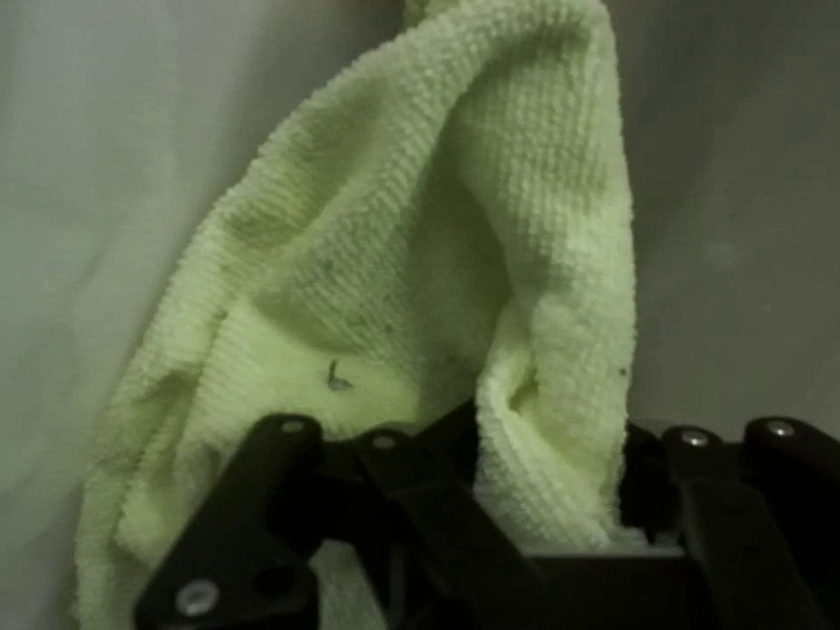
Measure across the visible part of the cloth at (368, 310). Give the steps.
True size ≈ 9.4 cm
Opposite edges: (154, 319), (633, 299)
Apparent size = √((633 − 154)² + (319 − 299)²) = 479 px
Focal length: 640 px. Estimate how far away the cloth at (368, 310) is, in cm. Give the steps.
Depth = focal length × true size ÷ apparent size = 640 × 9.4 ÷ 479 = 12.6 cm
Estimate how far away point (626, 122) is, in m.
0.13
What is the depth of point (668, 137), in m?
0.14
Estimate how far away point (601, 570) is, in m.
0.09
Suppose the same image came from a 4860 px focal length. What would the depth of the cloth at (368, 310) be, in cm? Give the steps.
Depth = focal length × true size ÷ apparent size = 4860 × 9.4 ÷ 479 = 95.4 cm
